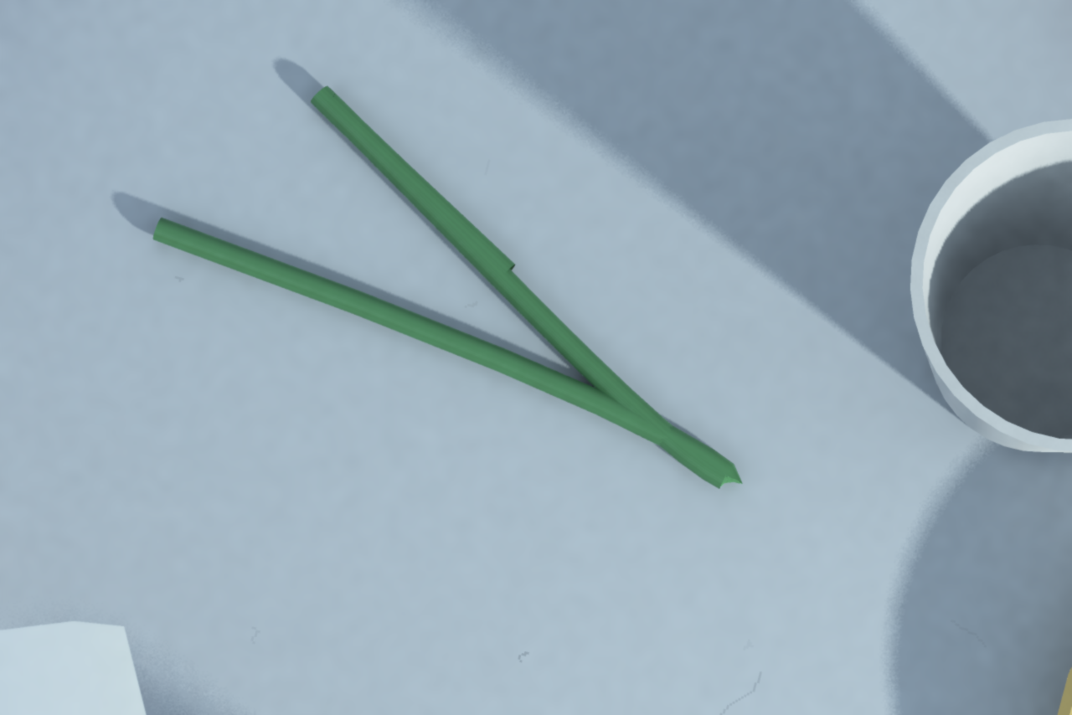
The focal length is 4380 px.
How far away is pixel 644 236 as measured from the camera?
1158 mm

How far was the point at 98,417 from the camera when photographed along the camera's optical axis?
3.773 feet

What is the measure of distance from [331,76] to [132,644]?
0.523 ft

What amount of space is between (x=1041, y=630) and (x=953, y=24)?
16.3cm

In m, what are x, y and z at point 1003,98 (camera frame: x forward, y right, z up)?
(1.163, 0.124, 0.069)

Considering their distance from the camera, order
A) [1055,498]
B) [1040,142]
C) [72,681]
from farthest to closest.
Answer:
1. [1055,498]
2. [1040,142]
3. [72,681]

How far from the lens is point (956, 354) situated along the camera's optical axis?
1.148 metres

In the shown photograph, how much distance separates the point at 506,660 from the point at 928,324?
0.156 metres

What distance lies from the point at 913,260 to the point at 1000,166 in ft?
0.120

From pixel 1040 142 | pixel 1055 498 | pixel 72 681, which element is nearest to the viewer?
pixel 72 681

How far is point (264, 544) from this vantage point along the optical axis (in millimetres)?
1145

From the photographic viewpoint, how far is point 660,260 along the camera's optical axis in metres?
1.157

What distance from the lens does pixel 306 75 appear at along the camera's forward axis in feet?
3.820

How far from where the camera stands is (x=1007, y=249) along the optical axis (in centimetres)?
115.2

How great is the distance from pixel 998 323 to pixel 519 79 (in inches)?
5.61

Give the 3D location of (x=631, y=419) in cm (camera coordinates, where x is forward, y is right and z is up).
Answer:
(114.4, 2.5, -1.6)

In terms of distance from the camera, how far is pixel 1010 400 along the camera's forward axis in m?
1.147

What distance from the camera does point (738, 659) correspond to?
3.741 feet

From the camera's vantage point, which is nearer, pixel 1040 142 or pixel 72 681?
pixel 72 681

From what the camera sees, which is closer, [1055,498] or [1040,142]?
[1040,142]

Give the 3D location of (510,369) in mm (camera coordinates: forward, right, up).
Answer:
(1146, -7, -3)

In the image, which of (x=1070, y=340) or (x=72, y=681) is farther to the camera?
(x=1070, y=340)

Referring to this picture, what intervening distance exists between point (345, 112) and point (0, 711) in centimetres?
54.9
